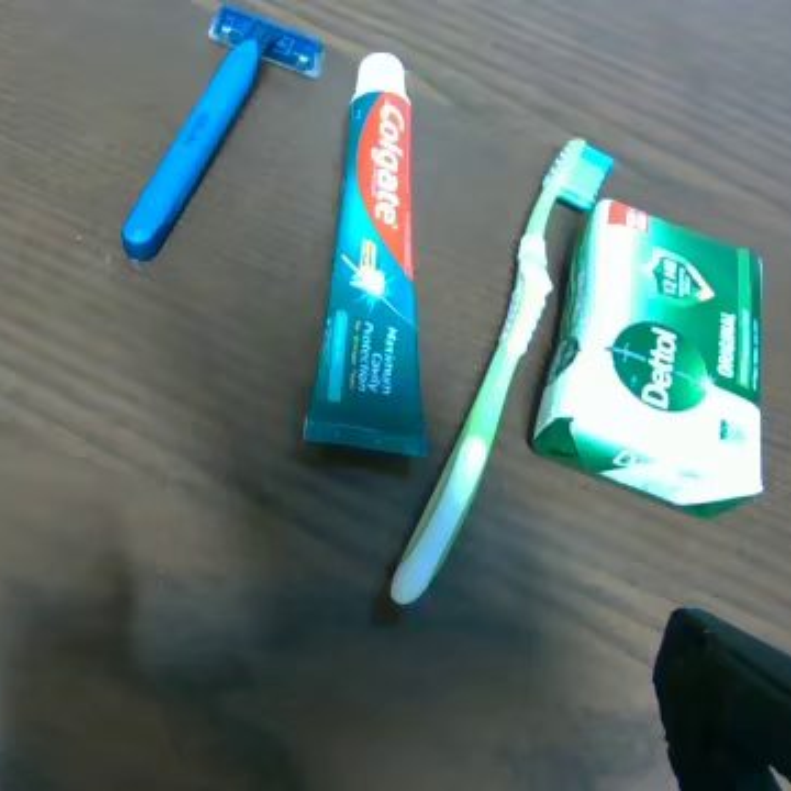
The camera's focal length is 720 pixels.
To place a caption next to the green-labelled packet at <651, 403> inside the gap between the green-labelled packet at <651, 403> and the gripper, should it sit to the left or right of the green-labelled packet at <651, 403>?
left
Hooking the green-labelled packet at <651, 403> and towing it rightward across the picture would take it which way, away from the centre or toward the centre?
away from the centre
